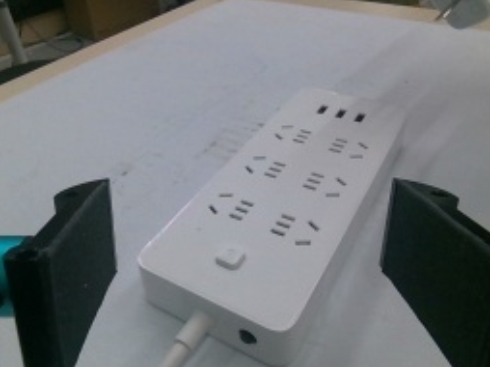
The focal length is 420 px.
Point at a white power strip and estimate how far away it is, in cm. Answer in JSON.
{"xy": [242, 261], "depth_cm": 20.3}
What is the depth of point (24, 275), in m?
0.069
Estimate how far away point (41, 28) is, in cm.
283.5
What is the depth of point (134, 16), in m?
2.987
